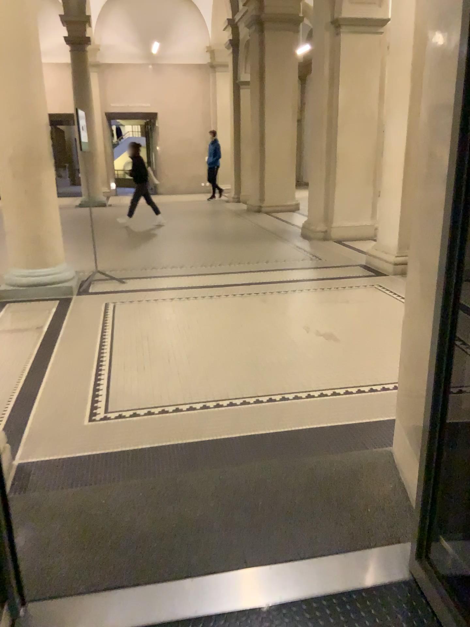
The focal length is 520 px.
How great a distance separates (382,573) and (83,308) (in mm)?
3781

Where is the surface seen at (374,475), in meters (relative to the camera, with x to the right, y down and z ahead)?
(0.63, 0.76, 2.36)

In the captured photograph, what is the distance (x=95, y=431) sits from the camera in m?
2.75

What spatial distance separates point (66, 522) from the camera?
81.7 inches

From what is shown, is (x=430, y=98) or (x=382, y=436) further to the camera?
(x=382, y=436)

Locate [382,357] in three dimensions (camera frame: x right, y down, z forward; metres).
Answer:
(1.04, 0.36, 3.70)

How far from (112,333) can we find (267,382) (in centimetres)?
154

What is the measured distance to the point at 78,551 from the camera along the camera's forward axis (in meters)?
1.92

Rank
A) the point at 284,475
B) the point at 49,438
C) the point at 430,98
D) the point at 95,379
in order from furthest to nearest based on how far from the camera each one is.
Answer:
the point at 95,379
the point at 49,438
the point at 284,475
the point at 430,98

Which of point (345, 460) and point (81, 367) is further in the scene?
point (81, 367)

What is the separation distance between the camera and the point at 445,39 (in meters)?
1.72

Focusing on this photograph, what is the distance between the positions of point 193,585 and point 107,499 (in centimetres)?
61

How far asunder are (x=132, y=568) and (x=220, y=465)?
0.71 metres

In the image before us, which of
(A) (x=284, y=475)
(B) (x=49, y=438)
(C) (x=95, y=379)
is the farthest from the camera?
(C) (x=95, y=379)

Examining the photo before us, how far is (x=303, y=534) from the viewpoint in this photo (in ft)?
6.59

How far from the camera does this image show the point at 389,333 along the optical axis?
410 cm

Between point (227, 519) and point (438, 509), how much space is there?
0.80m

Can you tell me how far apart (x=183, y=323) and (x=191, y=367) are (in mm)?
969

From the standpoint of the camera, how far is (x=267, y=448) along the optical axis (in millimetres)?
2619

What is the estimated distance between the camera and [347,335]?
411 cm

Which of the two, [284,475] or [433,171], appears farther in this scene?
[284,475]

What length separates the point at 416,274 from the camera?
6.64ft

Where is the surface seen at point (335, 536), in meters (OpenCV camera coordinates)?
(0.39, 0.87, 1.99)
